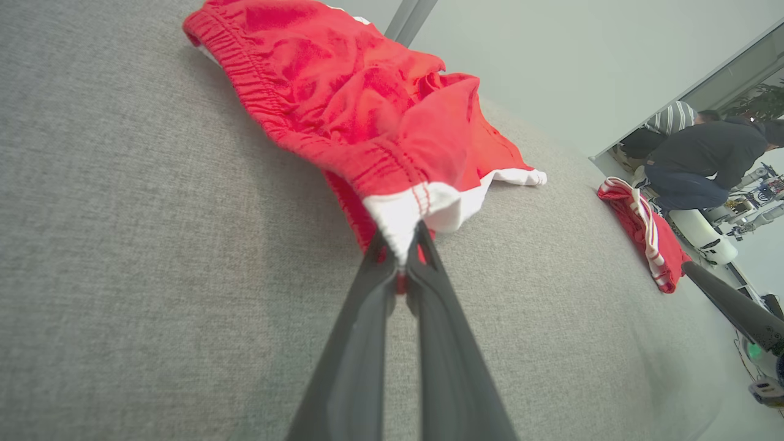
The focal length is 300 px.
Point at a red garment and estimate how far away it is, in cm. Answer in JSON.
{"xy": [649, 230], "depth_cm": 39.8}
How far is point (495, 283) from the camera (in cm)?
20.7
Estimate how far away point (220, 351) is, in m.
0.111
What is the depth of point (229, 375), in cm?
10.9
